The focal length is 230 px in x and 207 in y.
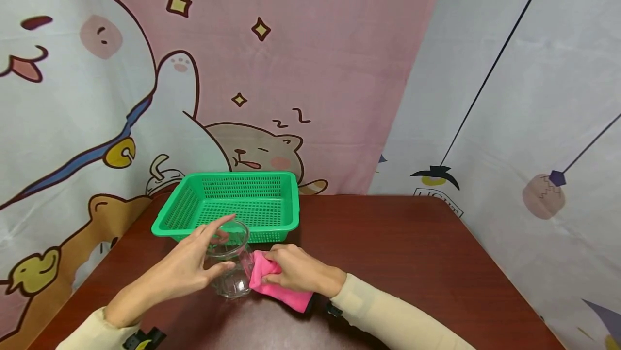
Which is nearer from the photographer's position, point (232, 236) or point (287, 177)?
point (232, 236)

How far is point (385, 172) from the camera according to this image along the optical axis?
766 mm

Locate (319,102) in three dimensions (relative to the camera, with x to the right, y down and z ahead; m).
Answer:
(0.041, -0.212, 0.593)

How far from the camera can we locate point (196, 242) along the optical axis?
15.20 inches

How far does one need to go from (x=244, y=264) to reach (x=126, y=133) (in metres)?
0.481

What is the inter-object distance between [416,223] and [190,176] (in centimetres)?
71.8

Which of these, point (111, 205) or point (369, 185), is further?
point (369, 185)

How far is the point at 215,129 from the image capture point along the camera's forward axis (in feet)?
2.162

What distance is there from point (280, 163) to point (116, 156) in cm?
42.0

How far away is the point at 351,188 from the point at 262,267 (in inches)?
17.42

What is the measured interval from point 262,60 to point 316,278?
0.530m

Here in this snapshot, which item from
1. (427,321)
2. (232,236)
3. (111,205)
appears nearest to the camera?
(427,321)

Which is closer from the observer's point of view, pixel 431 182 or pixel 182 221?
pixel 182 221

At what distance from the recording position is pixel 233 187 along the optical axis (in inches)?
29.55

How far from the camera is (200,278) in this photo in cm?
36.1

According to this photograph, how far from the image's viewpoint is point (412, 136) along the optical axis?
680 millimetres

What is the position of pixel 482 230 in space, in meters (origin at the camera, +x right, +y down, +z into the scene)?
(0.509, 0.170, 0.649)

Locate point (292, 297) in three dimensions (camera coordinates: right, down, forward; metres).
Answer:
(-0.023, 0.271, 0.459)

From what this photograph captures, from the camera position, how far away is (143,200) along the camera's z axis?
71.8 cm

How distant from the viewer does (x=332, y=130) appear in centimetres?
64.5

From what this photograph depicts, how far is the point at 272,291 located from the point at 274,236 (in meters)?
0.137

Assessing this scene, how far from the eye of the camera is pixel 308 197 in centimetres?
81.1

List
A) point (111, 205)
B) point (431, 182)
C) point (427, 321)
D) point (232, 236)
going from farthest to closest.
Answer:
point (431, 182), point (111, 205), point (232, 236), point (427, 321)
